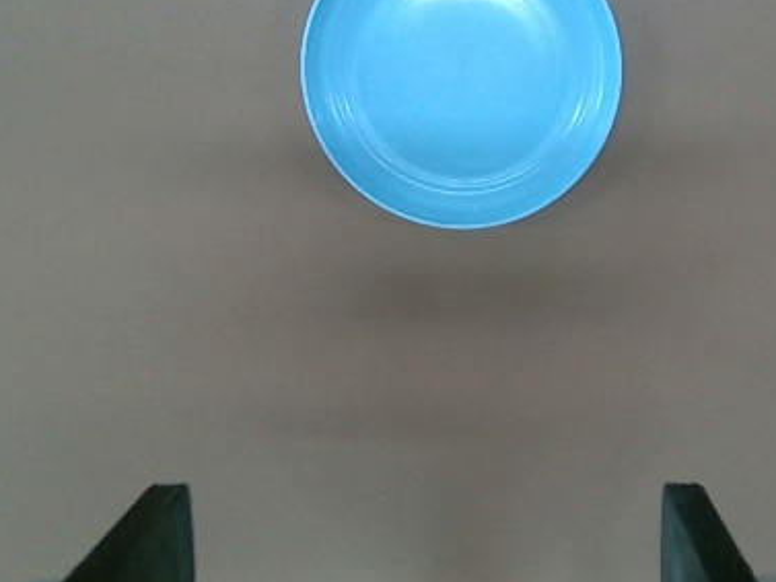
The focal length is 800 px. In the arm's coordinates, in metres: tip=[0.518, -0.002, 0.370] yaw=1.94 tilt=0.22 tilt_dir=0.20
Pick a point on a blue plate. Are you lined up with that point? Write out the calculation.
Blue plate: at (462, 52)
Where the gripper would land: (483, 124)
Offset right in the picture ≈ -0.013 m
Offset up in the picture ≈ 0.046 m
Picture right, in the arm's axes = (cos(yaw), sin(yaw)) = (cos(1.94), sin(1.94)) = (-0.361, 0.933)
Picture up, in the arm's axes = (-sin(yaw), cos(yaw)) = (-0.933, -0.361)
Move = offset right · picture right + offset up · picture up = -0.013 · (-0.361, 0.933) + 0.046 · (-0.933, -0.361) = (-0.038, -0.029) m
Goal = tip + move = (0.518, -0.002) + (-0.038, -0.029) = (0.480, -0.031) m
Distance to move = √((-0.038)² + (-0.029)²) = 0.048 m
Lined up (within 0.02 m)? 0.048 ≥ 0.02, so no
